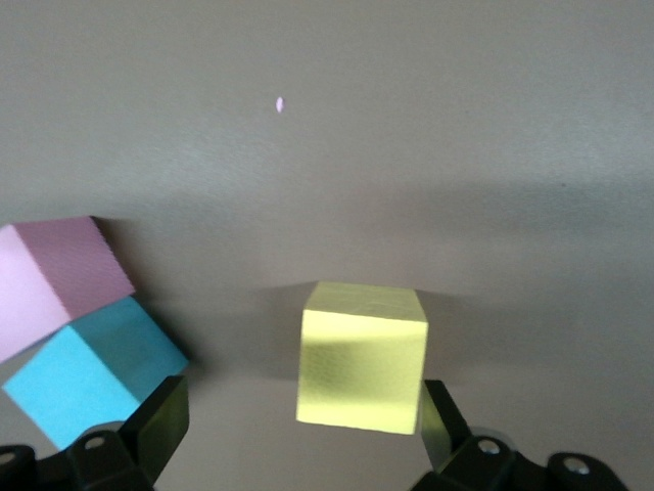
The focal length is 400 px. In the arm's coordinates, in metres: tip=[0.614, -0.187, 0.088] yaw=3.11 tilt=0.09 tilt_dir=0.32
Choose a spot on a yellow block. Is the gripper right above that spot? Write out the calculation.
Yellow block: at (364, 332)
Spot straight below the gripper: (314, 368)
Error right in the picture ~ 0.024 m
Error up in the picture ~ 0.019 m
Picture right, in the arm's axes = (cos(yaw), sin(yaw)) = (cos(3.11), sin(3.11)) = (-1.000, 0.032)
Picture up, in the arm's axes = (-sin(yaw), cos(yaw)) = (-0.032, -1.000)
Move = error right * picture right + error up * picture up = 0.024 * (-1.000, 0.032) + 0.019 * (-0.032, -1.000) = (-0.025, -0.018) m
New position = tip + move = (0.614, -0.187) + (-0.025, -0.018) = (0.589, -0.205) m
Length of the move = sqrt((-0.025)**2 + (-0.018)**2) = 0.031 m
Lined up (within 0.02 m)? 0.031 >= 0.02, so no
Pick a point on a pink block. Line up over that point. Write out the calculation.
Pink block: at (62, 273)
Spot straight below the gripper: (314, 368)
Error right in the picture ~ -0.143 m
Error up in the picture ~ 0.046 m
Picture right, in the arm's axes = (cos(yaw), sin(yaw)) = (cos(3.11), sin(3.11)) = (-1.000, 0.032)
Picture up, in the arm's axes = (-sin(yaw), cos(yaw)) = (-0.032, -1.000)
Move = error right * picture right + error up * picture up = -0.143 * (-1.000, 0.032) + 0.046 * (-0.032, -1.000) = (0.142, -0.051) m
New position = tip + move = (0.614, -0.187) + (0.142, -0.051) = (0.756, -0.238) m
Length of the move = sqrt(0.142**2 + (-0.051)**2) = 0.151 m
Lined up already (within 0.02 m)? 0.151 >= 0.02, so no
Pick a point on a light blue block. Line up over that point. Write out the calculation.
Light blue block: at (103, 363)
Spot straight below the gripper: (314, 368)
Error right in the picture ~ -0.117 m
Error up in the picture ~ -0.003 m
Picture right, in the arm's axes = (cos(yaw), sin(yaw)) = (cos(3.11), sin(3.11)) = (-1.000, 0.032)
Picture up, in the arm's axes = (-sin(yaw), cos(yaw)) = (-0.032, -1.000)
Move = error right * picture right + error up * picture up = -0.117 * (-1.000, 0.032) + (-0.003) * (-0.032, -1.000) = (0.117, -0.001) m
New position = tip + move = (0.614, -0.187) + (0.117, -0.001) = (0.731, -0.188) m
Length of the move = sqrt(0.117**2 + (-0.001)**2) = 0.117 m
Lined up already (within 0.02 m)? 0.117 >= 0.02, so no
